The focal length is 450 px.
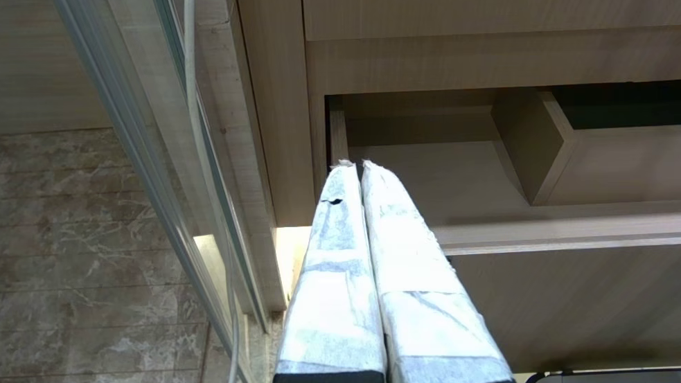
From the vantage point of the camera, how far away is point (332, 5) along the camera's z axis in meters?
0.421

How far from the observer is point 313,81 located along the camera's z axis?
0.498m

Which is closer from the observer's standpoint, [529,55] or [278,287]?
[529,55]

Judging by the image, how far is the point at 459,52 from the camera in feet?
1.579

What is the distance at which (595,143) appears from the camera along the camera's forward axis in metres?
0.555

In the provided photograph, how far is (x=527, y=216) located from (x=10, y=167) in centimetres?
106.9

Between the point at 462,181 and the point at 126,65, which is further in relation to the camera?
the point at 462,181

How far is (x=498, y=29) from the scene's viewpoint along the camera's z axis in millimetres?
455

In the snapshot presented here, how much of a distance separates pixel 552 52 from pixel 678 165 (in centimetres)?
27.2

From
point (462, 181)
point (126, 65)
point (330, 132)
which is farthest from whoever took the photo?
point (462, 181)

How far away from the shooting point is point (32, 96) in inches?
38.48

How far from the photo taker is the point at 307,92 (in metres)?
0.489

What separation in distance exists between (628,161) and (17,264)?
1.014m

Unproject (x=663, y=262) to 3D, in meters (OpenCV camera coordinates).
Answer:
(0.261, 0.058, 0.369)

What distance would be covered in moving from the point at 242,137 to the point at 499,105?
43.3 cm

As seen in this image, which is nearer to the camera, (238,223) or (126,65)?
(126,65)

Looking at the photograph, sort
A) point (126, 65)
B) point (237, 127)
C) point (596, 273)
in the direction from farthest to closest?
1. point (237, 127)
2. point (596, 273)
3. point (126, 65)

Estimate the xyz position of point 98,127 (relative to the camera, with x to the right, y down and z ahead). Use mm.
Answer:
(-593, -157, 1058)

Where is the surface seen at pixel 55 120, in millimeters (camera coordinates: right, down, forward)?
(-683, -171, 1028)

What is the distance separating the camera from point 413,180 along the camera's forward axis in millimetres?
649

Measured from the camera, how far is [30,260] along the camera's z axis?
80.2 cm

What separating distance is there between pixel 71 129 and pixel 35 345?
565 mm

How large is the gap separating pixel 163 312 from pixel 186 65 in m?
0.570
